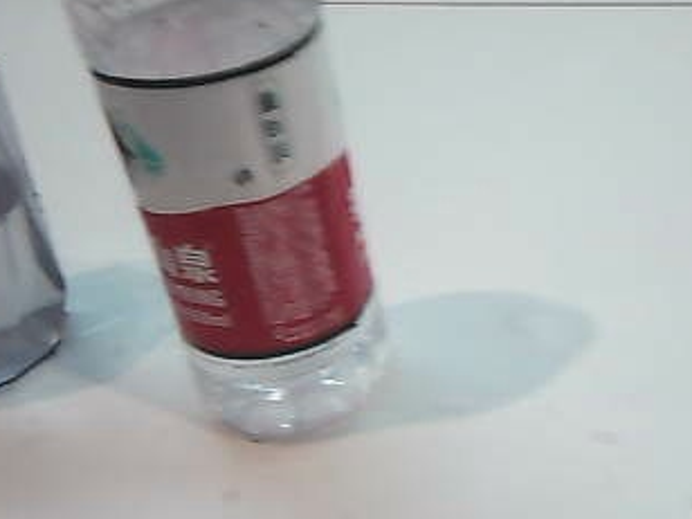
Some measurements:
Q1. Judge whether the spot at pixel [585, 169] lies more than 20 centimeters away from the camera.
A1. yes

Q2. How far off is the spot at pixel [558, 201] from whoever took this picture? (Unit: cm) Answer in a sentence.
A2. The scene depth at the spot at pixel [558, 201] is 42.6 centimeters.

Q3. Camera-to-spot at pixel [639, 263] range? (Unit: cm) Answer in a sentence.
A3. Along the camera's viewing axis, the spot at pixel [639, 263] is 37.8 centimeters out.

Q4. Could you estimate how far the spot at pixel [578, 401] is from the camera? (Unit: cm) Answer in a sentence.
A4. Measured from the camera, the spot at pixel [578, 401] is 32.2 centimeters away.

